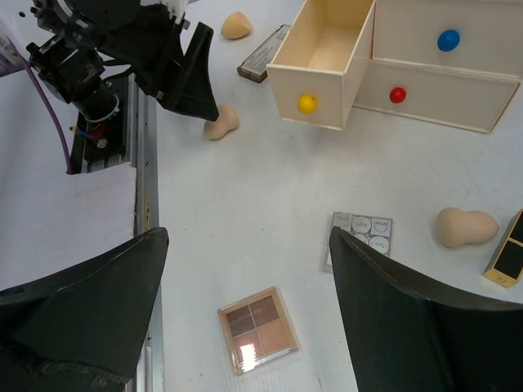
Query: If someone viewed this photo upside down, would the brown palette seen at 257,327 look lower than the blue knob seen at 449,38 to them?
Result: no
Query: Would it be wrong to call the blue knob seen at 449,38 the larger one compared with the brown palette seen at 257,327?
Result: yes
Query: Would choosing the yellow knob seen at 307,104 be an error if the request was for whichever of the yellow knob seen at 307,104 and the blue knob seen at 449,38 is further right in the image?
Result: yes
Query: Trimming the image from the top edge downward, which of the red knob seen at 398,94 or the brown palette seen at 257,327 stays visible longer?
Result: the brown palette
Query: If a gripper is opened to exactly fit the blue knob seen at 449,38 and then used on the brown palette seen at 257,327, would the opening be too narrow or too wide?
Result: too narrow
